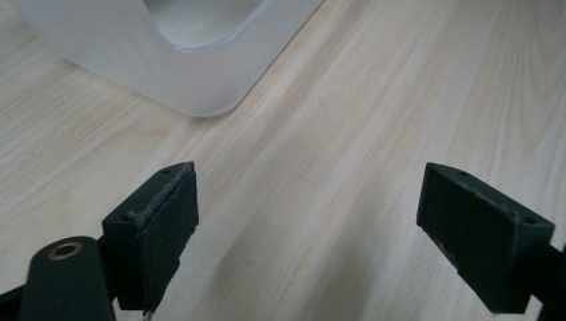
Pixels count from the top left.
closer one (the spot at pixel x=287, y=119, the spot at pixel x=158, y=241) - The spot at pixel x=158, y=241
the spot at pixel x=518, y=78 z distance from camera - 7.1 inches
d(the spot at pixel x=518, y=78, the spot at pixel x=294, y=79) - 5.6 inches
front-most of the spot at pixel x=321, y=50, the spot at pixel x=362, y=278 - The spot at pixel x=362, y=278
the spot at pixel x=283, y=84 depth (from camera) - 6.9 inches
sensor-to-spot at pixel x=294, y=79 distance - 7.0 inches
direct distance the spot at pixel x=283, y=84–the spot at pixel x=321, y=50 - 1.6 inches
